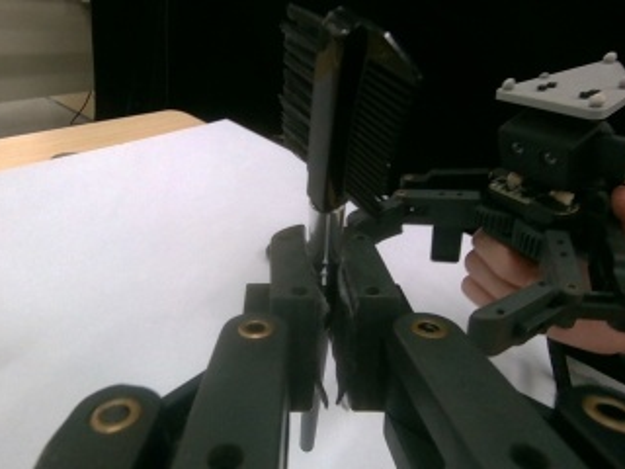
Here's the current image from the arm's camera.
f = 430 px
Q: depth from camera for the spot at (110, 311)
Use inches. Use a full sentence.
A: The camera is separated from the spot at (110, 311) by 11.0 inches.
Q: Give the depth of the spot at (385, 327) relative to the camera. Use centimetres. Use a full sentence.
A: In this image, the depth of the spot at (385, 327) is roughly 7.8 centimetres.
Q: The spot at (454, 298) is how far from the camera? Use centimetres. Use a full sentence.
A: The spot at (454, 298) appears at a camera distance of 41.8 centimetres.
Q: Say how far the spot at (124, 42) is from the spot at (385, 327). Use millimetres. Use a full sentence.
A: Measured in 3D, the distance from the spot at (124, 42) to the spot at (385, 327) is 1411 millimetres.
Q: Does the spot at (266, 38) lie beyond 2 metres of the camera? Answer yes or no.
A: no
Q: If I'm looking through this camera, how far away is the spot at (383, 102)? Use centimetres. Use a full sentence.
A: The distance between the lens and the spot at (383, 102) is 7.5 centimetres.
